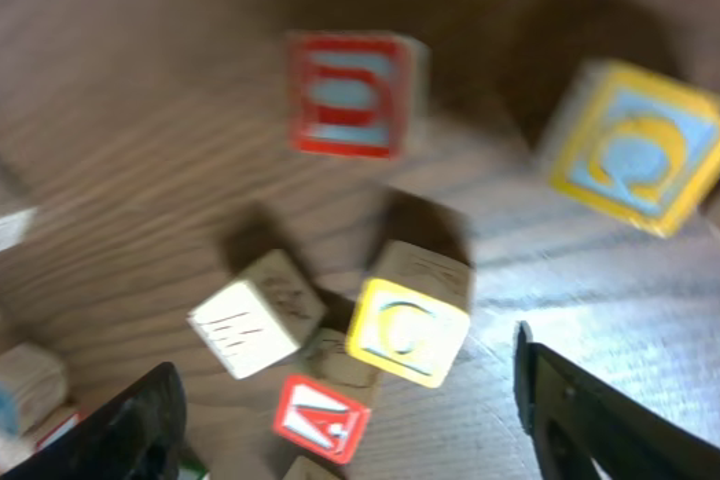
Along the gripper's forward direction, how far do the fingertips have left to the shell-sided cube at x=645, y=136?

Roughly 25 mm.

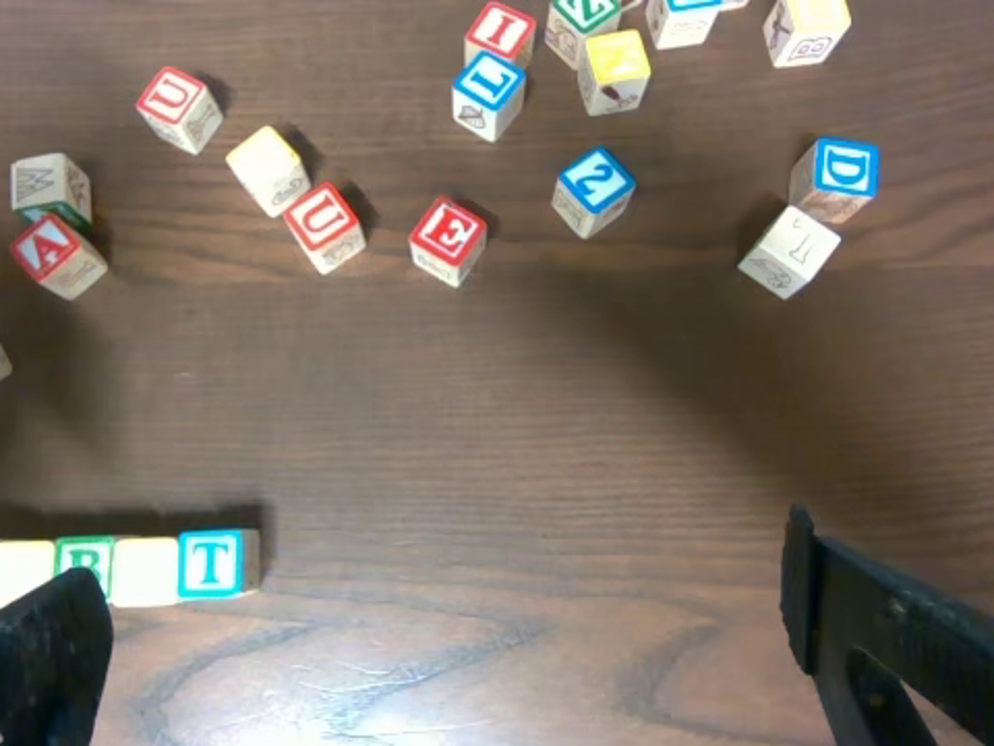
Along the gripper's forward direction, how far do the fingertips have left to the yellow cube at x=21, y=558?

Roughly 175 mm.

